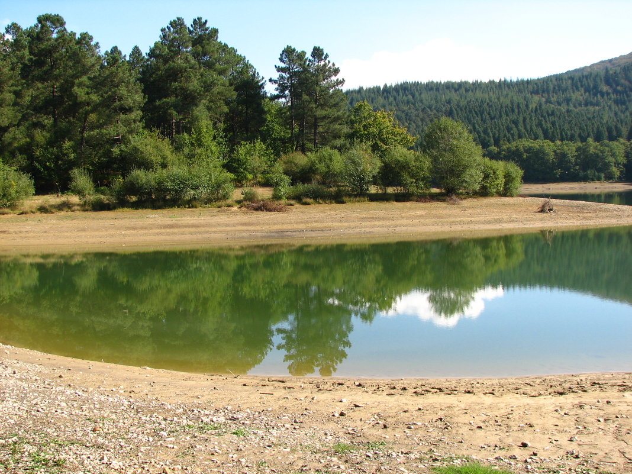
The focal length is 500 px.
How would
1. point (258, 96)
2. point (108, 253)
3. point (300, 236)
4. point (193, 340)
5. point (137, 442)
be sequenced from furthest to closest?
point (258, 96) > point (300, 236) > point (108, 253) > point (193, 340) > point (137, 442)

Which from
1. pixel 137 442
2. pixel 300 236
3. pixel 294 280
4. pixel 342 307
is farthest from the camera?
pixel 300 236

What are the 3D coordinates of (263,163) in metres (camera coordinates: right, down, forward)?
(-4.68, -6.49, 44.62)

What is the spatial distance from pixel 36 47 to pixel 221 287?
34552mm

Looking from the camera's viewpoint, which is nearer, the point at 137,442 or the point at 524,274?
the point at 137,442

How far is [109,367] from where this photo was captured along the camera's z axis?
971cm

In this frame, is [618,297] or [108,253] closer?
[618,297]

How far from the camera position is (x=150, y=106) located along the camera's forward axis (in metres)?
46.5

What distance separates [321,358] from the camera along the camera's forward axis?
1060 centimetres

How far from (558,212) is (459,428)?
39525 millimetres

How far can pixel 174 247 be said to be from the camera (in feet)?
93.9

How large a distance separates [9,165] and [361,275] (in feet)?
107

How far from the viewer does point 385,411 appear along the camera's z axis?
7.14 meters

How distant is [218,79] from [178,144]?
819 centimetres

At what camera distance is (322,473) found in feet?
16.7

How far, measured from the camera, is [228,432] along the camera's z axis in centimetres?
616

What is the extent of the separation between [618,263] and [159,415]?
76.2 ft

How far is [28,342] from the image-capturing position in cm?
1182

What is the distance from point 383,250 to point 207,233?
11.2 meters

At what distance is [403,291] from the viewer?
58.6 feet

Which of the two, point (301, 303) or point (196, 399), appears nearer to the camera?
point (196, 399)

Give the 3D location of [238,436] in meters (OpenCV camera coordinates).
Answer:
(-0.92, 2.39, 6.04)

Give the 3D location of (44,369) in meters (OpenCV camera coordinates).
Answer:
(-4.91, 2.40, 9.13)
